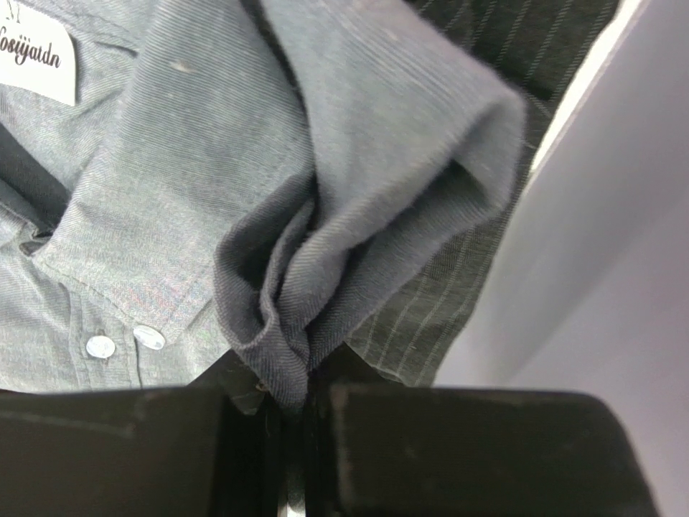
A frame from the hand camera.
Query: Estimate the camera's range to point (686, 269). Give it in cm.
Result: 22.7 cm
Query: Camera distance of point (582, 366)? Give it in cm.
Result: 27.5 cm
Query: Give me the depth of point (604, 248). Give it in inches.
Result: 9.3 in
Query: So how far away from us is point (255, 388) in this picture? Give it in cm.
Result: 7.8 cm
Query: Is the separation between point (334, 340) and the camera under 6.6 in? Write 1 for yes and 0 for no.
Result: 1
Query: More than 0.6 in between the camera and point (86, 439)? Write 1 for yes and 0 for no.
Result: 1
